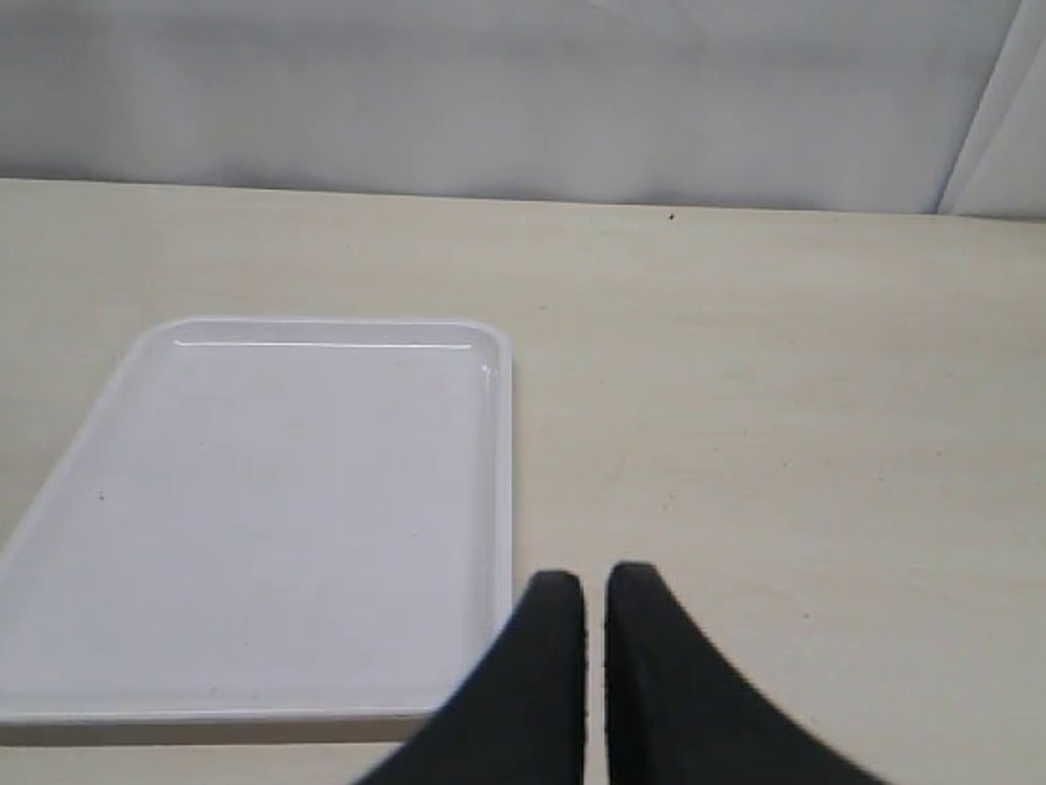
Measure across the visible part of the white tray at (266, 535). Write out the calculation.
Real span ≈ 19.3 cm
Edges: (23, 521), (510, 521)
Span in pixels = 510 − 23 = 487 px
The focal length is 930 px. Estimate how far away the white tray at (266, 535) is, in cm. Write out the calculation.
Depth = focal length × real span ÷ span in pixels = 930 × 19.3 ÷ 487 = 36.9 cm
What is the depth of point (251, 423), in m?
0.446
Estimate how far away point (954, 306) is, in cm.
57.9
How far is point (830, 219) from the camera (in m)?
0.683
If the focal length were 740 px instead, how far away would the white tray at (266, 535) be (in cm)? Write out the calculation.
Depth = focal length × real span ÷ span in pixels = 740 × 19.3 ÷ 487 = 29.3 cm
